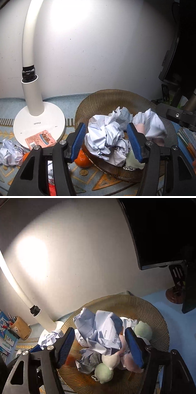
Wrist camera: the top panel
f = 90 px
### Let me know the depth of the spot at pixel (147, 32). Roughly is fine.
roughly 0.22m

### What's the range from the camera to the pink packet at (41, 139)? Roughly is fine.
roughly 0.14m

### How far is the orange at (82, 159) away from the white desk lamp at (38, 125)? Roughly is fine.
roughly 0.14m

